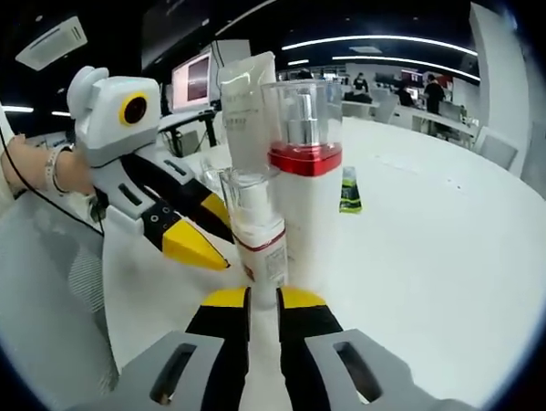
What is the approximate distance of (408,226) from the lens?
0.218m

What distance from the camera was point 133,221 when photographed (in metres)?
0.104

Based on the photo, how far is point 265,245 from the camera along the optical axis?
112mm

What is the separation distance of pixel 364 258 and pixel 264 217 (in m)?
0.144

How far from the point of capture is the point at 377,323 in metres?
0.125

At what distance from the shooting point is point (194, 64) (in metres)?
0.585

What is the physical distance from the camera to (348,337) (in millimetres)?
53

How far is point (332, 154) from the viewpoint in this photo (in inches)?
3.92

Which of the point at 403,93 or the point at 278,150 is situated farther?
the point at 403,93

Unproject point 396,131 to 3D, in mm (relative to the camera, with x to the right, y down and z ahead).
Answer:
(545, -317, 679)

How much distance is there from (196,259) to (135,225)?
0.159 feet

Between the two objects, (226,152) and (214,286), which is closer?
(214,286)

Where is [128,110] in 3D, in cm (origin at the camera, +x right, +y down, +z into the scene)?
(-10.6, -7.1, 10.1)

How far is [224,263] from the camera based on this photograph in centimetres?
12.2

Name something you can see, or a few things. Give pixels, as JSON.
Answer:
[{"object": "white table", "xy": [432, 247]}]

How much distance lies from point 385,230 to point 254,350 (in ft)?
0.668

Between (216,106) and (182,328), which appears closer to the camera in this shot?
(182,328)

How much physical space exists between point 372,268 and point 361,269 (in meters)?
0.013
